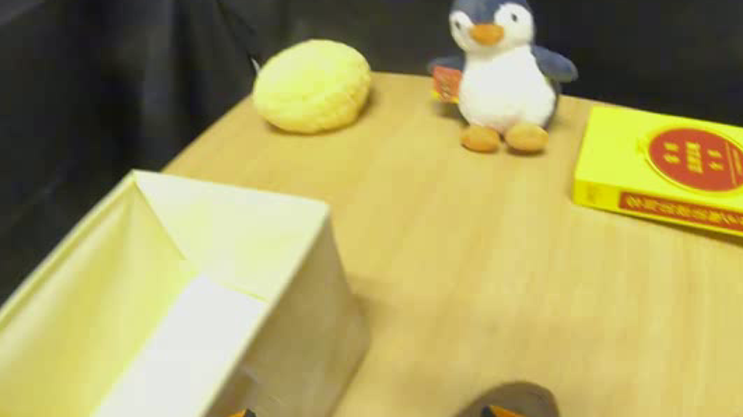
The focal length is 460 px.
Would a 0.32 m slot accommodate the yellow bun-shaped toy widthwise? yes
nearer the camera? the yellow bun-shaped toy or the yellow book In the depth comparison of the yellow bun-shaped toy and the yellow book, the closer one is the yellow book.
